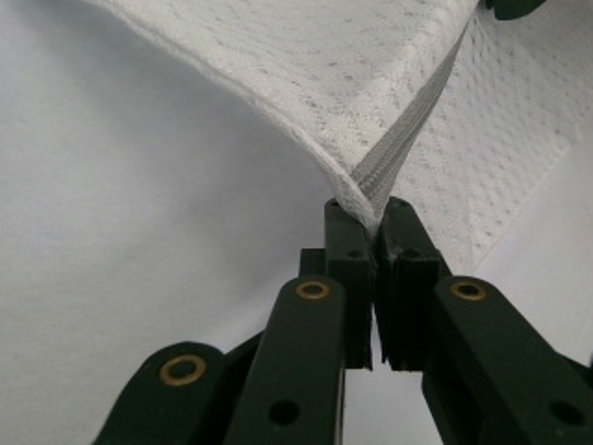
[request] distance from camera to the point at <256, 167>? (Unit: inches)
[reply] Approx. 4.9 inches
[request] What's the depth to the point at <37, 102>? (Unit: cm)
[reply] Approx. 11.0 centimeters
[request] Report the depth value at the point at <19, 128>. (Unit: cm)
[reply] Approx. 10.7 centimeters
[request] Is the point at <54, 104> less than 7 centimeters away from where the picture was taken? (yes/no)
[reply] No
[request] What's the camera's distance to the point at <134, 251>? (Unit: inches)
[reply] Approx. 4.3 inches
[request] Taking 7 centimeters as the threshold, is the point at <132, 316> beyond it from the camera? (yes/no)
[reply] Yes
